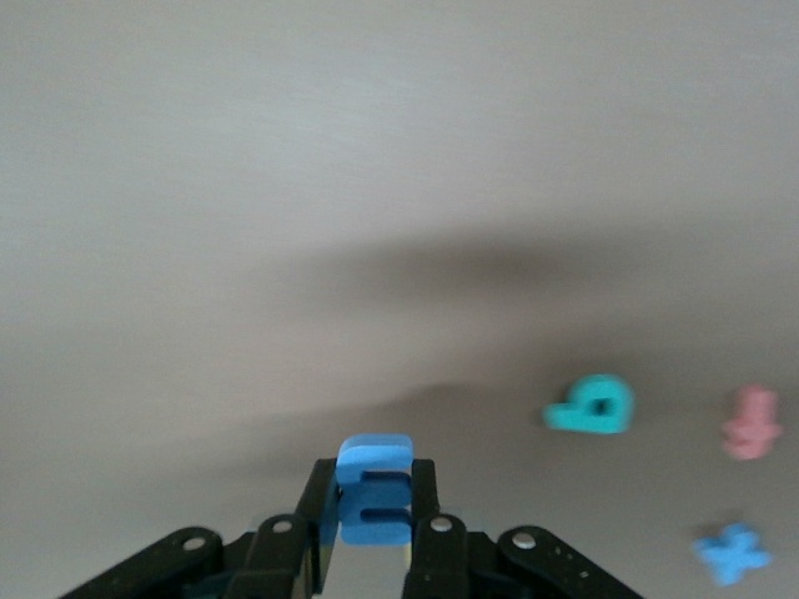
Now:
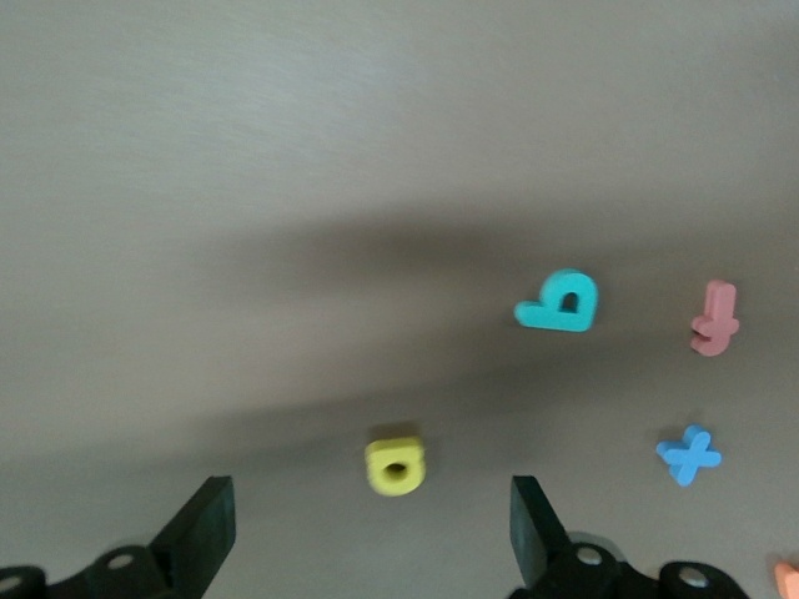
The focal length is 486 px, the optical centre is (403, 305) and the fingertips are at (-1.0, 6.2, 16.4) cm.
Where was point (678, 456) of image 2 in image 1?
[717, 556]
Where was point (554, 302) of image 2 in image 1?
[584, 405]
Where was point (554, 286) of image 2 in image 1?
[585, 390]
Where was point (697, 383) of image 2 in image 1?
[736, 484]
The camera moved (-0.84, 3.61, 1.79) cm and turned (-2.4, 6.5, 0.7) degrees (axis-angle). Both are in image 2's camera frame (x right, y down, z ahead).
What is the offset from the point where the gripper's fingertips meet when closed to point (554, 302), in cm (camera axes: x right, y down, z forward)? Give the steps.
Same point in image 1: (584, 405)
Lens distortion: small
Corrected for the turn = (584, 405) rotated by (2.4, -6.5, -0.7) degrees = (523, 379)
Shift in y = 379 - 302 = 77 px
Pixels from centre = 379 - 305 = 74 px
Depth = (focal length · move down - pixels from centre · move ahead) / shift = (486 · 3.61 - 74 · 1.79) / 77 = (1754.46 - 132.46) / 77 = 1622 / 77 = 21.1 cm
Right of the camera = (x - centre x) · depth / focal length = (554 - 403) · 21.1 / 486 = 6.6 cm
Down from the camera = (y - centre y) · depth / focal length = (302 - 305) · 21.1 / 486 = -0.1 cm
From the fingertips = (right, down, depth) - fingertips = (6.6, -0.1, 21.1) - (-1.0, 6.2, 16.4) = (7.6, -6.3, 4.7) cm
Is that point where the fingertips would close? no
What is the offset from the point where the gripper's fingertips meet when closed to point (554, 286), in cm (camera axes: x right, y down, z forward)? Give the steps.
Same point in image 1: (585, 390)
Lens distortion: small
Corrected for the turn = (585, 390) rotated by (2.4, -6.5, -0.7) degrees = (524, 365)
Shift in y = 365 - 286 = 79 px
Pixels from centre = 365 - 305 = 60 px
Depth = (focal length · move down - pixels from centre · move ahead) / shift = (486 · 3.61 - 60 · 1.79) / 79 = (1754.46 - 107.4) / 79 = 1647.06 / 79 = 20.8 cm
Right of the camera = (x - centre x) · depth / focal length = (554 - 403) · 20.8 / 486 = 6.5 cm
Down from the camera = (y - centre y) · depth / focal length = (286 - 305) · 20.8 / 486 = -0.8 cm
From the fingertips = (right, down, depth) - fingertips = (6.5, -0.8, 20.8) - (-1.0, 6.2, 16.4) = (7.5, -7.0, 4.4) cm
Is that point where the fingertips would close? no
